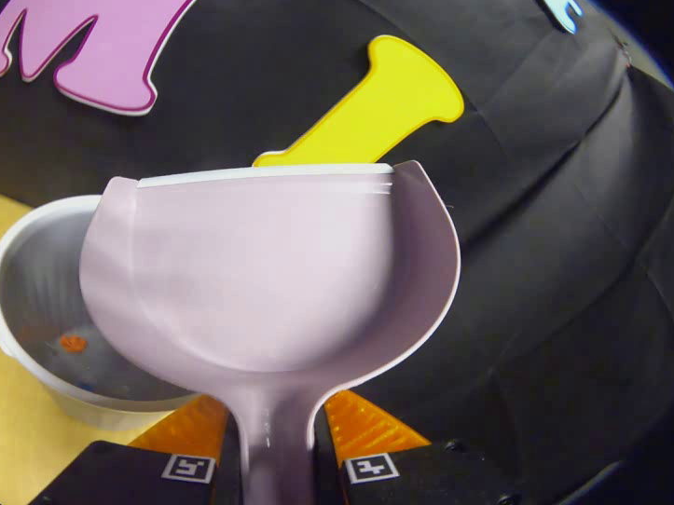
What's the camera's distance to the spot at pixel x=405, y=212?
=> Around 0.176m.
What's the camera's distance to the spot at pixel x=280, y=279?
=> Around 0.157m.
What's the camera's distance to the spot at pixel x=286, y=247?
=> Around 0.164m.
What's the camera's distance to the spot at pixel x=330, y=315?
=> Around 0.152m.
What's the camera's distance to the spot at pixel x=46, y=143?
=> Around 0.246m.
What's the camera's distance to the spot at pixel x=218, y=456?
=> Around 0.070m.
